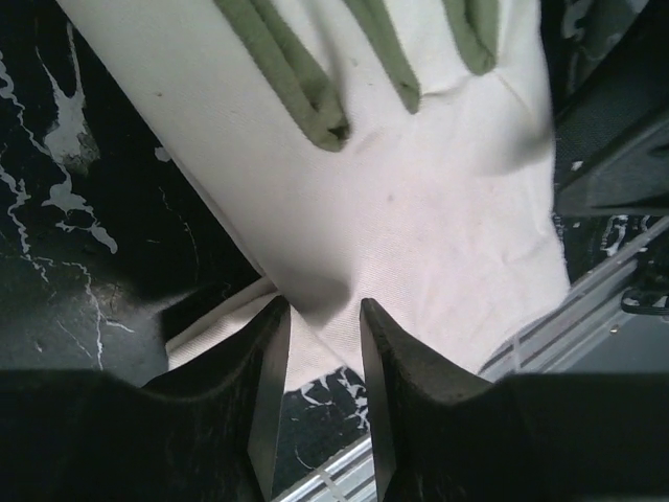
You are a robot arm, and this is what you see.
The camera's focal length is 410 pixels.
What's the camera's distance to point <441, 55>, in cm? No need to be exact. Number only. 14
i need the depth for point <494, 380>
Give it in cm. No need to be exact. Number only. 30
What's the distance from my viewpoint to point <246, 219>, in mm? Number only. 143
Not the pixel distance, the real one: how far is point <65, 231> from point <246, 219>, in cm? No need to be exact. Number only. 6
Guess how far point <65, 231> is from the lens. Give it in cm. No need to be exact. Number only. 12
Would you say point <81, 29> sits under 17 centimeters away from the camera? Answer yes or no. Yes
